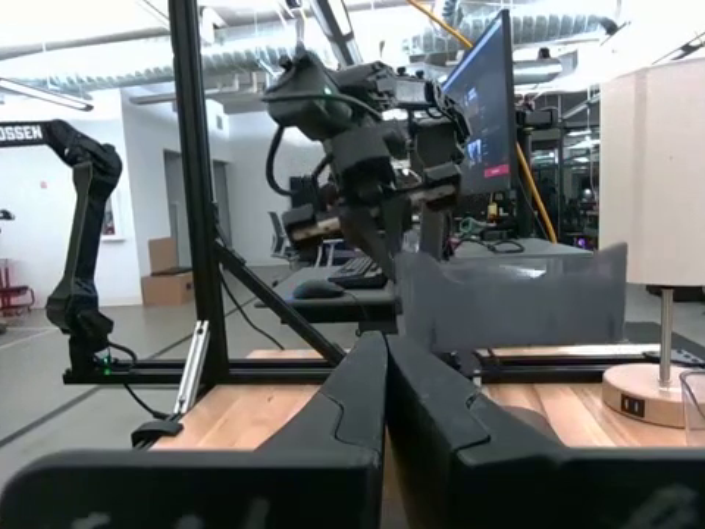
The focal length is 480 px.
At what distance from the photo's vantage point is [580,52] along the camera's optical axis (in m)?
4.721

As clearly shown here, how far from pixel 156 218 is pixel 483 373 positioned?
5.545m

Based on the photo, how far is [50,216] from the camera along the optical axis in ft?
16.512

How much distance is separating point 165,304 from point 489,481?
5627mm

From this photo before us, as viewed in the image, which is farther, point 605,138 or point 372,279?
point 372,279

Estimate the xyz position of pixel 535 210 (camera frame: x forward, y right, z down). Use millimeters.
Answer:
(1393, 530, -155)

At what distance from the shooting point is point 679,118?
0.511 meters

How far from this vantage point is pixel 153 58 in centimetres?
463.2

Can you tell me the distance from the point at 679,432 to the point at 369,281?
741 mm

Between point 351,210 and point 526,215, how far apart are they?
106.4 cm

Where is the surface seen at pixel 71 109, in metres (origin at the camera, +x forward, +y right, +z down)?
(5.208, -3.132, -1.724)

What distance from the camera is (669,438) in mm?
533

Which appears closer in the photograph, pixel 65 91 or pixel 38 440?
pixel 38 440

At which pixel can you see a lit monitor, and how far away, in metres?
(482,88), 1.151 metres

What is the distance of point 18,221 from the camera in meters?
4.943

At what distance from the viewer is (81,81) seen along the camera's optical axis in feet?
15.558

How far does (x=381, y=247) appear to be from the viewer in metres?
0.456

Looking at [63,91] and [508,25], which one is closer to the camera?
[508,25]
